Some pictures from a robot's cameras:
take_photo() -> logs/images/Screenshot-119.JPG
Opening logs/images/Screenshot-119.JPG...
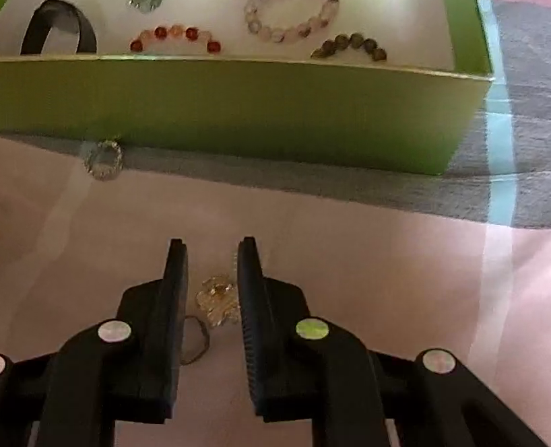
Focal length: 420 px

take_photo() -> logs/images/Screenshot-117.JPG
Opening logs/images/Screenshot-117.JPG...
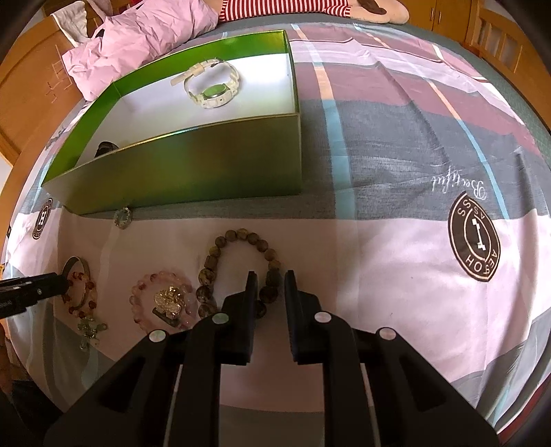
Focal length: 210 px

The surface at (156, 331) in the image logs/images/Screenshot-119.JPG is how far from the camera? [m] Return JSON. {"result_m": 0.082}
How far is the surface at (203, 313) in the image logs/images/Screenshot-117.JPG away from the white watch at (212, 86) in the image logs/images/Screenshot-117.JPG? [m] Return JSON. {"result_m": 0.242}
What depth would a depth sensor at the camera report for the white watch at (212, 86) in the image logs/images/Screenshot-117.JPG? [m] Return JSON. {"result_m": 0.211}
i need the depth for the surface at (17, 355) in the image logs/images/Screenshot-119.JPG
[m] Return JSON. {"result_m": 0.170}
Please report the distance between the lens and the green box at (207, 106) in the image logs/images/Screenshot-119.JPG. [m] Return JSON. {"result_m": 0.155}
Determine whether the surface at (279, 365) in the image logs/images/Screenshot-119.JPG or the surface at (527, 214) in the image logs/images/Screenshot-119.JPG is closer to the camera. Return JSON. {"result": "surface at (279, 365) in the image logs/images/Screenshot-119.JPG"}
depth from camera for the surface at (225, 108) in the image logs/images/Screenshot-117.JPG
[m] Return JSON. {"result_m": 0.218}
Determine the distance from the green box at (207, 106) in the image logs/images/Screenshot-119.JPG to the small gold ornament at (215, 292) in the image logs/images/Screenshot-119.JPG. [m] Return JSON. {"result_m": 0.078}
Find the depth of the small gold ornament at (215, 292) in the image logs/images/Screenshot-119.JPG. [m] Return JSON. {"result_m": 0.176}
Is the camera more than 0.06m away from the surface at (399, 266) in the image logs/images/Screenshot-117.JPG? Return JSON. {"result": true}
